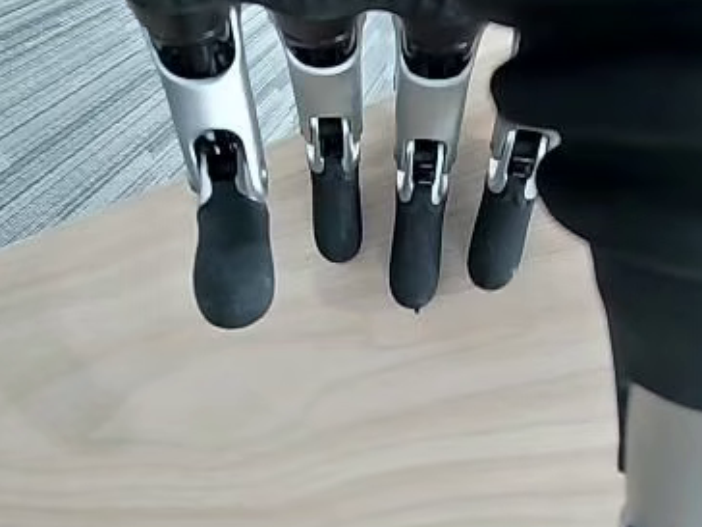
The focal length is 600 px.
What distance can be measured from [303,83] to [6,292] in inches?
5.51

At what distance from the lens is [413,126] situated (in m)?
0.137

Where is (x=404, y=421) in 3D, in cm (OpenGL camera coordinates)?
(1.5, -4.4, -16.5)

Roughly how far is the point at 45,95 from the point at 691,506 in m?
1.014

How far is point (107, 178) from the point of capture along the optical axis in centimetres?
98.0

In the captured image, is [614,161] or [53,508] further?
[53,508]

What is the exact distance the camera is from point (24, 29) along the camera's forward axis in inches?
36.27

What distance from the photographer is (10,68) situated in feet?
2.910

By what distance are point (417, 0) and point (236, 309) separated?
6.8cm

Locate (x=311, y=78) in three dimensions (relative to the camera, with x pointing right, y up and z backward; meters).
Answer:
(-0.009, 0.044, -0.153)

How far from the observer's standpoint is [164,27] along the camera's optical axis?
106 millimetres

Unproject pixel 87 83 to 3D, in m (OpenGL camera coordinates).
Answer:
(-0.402, 0.271, -0.990)

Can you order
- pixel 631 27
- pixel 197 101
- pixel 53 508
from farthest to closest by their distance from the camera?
1. pixel 53 508
2. pixel 197 101
3. pixel 631 27

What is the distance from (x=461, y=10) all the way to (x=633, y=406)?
0.155 ft

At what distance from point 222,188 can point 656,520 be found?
0.098 metres

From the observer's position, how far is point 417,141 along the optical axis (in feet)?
0.463

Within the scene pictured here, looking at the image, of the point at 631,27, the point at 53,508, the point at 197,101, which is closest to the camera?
the point at 631,27

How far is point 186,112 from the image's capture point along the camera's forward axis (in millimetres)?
126

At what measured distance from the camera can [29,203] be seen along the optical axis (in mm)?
856

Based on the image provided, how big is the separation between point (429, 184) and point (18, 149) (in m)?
0.866

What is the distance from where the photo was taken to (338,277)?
0.172m

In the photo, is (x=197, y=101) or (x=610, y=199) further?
(x=197, y=101)

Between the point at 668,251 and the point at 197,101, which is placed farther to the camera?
the point at 197,101
